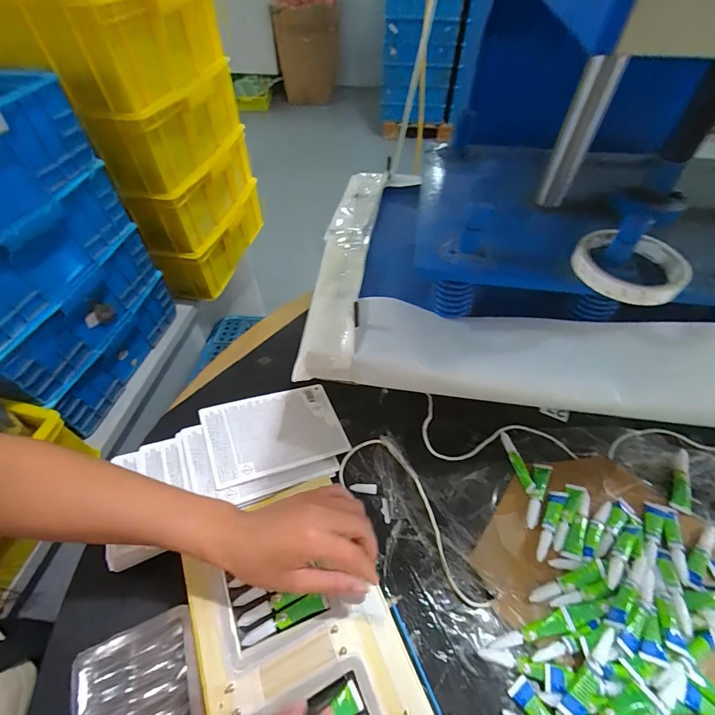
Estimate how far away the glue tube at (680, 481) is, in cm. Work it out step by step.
Endpoints: (682, 449), (680, 512)
True size ≈ 7.7 cm
Size in the image = √((682 − 680)² + (512 − 449)²) = 63 px
Focal length ≈ 370 px
Depth = focal length × true size / size in the image = 370 × 7.7 / 63 = 45.2 cm
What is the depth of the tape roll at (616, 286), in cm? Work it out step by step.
Endpoints: (575, 246), (684, 289)
True size ≈ 10.8 cm
Size in the image = √((684 − 575)² + (289 − 246)²) = 117 px
Depth = focal length × true size / size in the image = 370 × 10.8 / 117 = 34.2 cm
